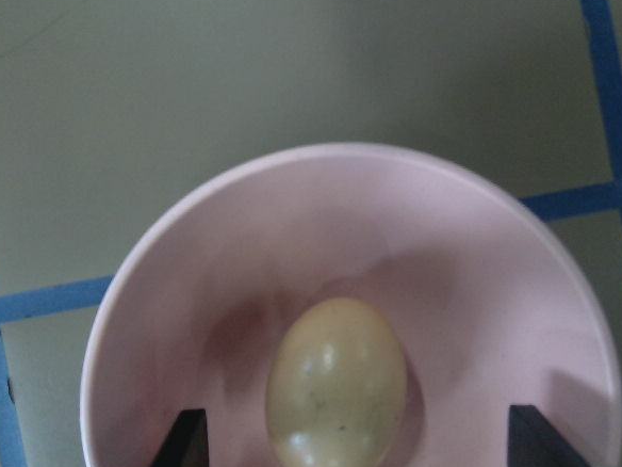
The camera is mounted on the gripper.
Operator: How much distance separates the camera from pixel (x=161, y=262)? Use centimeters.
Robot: 13.3 centimeters from the camera.
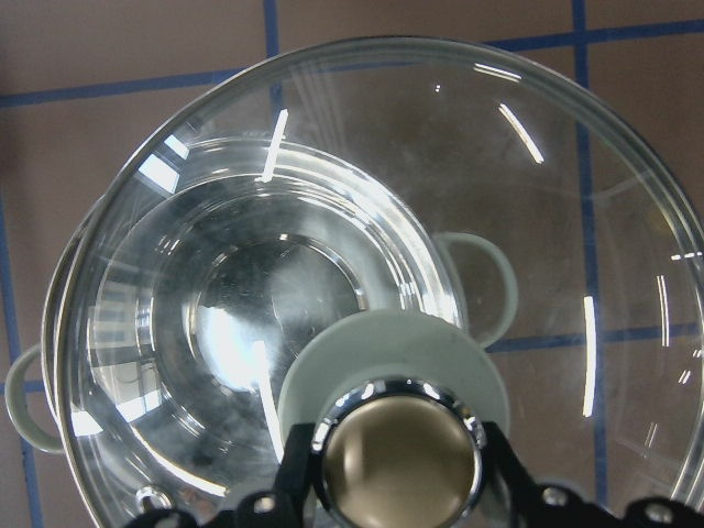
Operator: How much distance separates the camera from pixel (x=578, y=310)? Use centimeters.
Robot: 41.5 centimeters from the camera.
